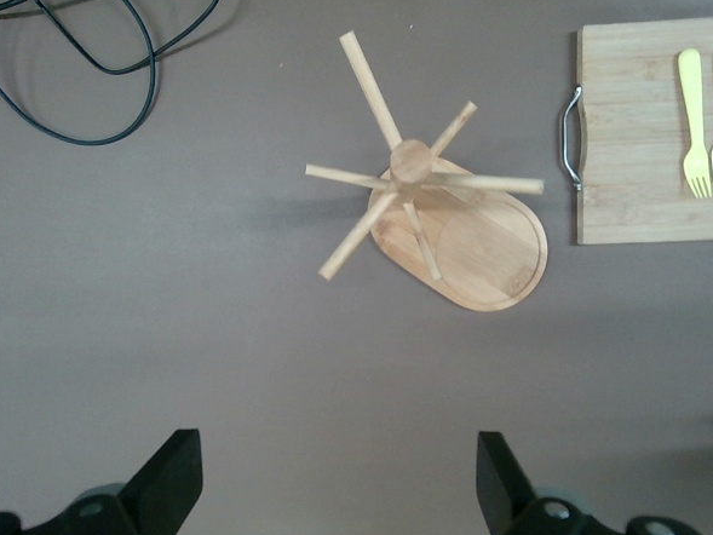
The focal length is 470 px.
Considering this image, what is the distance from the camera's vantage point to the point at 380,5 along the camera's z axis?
1.777 feet

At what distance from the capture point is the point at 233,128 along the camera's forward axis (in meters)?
0.562

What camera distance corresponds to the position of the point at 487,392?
558 mm

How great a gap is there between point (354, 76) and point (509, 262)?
0.280m

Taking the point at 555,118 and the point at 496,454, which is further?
the point at 555,118

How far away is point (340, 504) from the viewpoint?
58.0 centimetres

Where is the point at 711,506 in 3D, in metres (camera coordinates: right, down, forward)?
(0.429, 0.289, 0.545)

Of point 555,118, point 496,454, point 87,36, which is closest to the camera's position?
point 496,454

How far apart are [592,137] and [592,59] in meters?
0.083

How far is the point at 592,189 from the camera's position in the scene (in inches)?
20.43

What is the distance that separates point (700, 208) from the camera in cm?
51.2

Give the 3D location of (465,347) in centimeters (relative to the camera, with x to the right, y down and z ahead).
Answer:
(13.1, 9.7, 55.7)

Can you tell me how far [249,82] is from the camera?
1.830ft

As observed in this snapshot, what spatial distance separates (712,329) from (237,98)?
62.0 centimetres

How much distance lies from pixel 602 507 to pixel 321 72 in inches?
24.56

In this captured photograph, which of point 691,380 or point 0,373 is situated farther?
point 0,373

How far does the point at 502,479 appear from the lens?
0.118 meters

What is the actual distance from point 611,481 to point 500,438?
53.3 centimetres

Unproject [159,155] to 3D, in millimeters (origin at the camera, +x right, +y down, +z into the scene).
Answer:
(-237, -134, 571)

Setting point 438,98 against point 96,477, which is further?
point 96,477

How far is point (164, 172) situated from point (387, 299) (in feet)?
1.016

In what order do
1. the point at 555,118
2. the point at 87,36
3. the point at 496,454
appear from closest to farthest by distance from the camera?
the point at 496,454 → the point at 555,118 → the point at 87,36

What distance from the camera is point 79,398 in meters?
0.597
